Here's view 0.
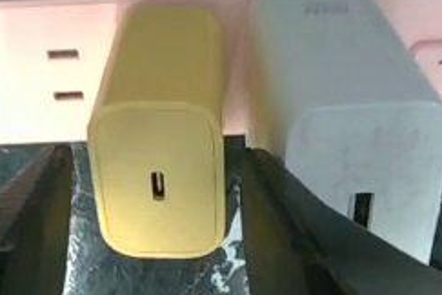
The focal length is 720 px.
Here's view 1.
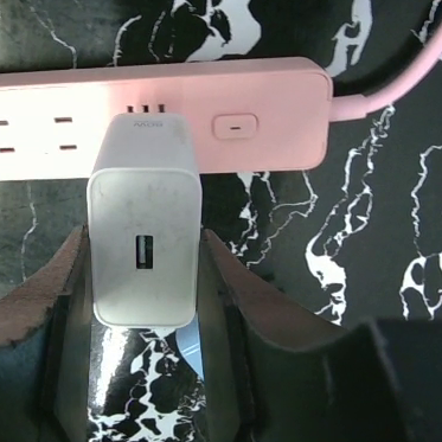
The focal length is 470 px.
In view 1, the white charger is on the left.
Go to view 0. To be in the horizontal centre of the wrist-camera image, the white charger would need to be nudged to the left.
